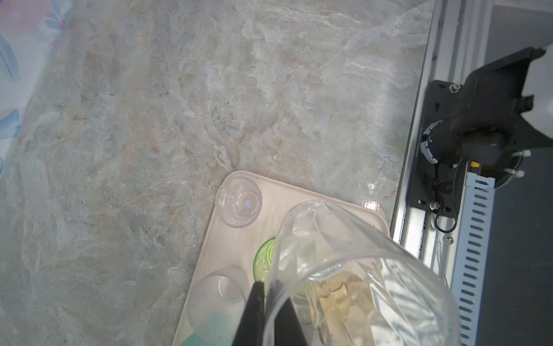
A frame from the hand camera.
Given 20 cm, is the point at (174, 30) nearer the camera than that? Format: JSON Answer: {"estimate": false}
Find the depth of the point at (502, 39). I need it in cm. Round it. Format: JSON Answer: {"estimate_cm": 35}
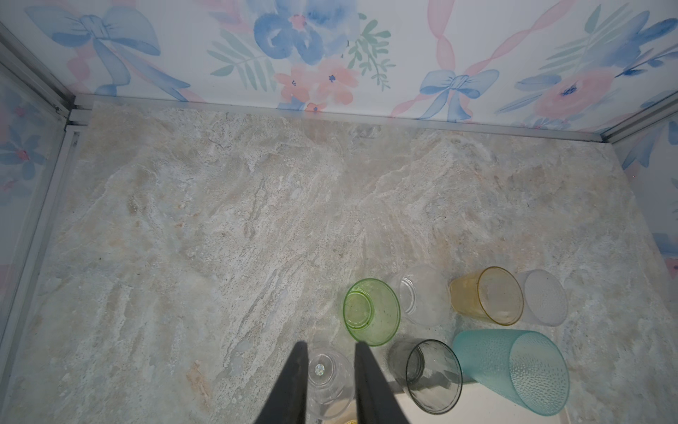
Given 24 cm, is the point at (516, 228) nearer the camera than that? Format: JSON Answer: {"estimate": false}
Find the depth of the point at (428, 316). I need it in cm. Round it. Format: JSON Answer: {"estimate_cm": 38}
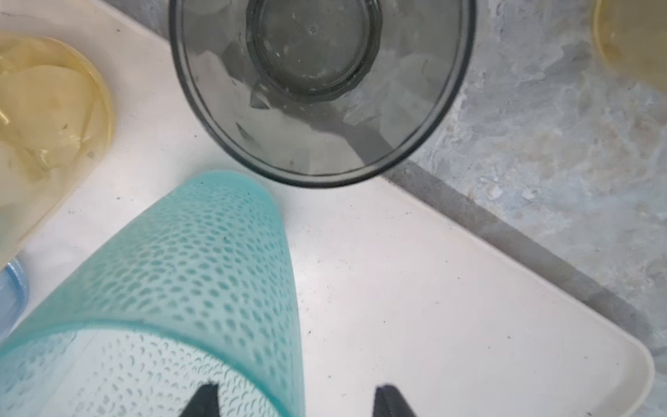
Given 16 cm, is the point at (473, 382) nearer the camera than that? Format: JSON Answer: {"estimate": false}
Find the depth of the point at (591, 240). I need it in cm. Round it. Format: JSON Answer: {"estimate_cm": 22}
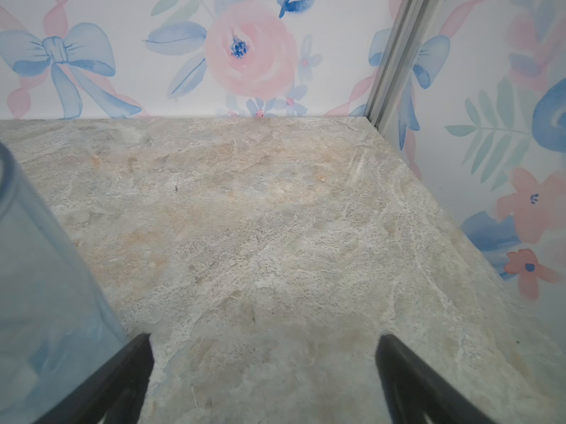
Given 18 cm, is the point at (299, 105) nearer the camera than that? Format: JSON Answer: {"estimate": false}
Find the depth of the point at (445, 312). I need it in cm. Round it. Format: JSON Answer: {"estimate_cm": 21}
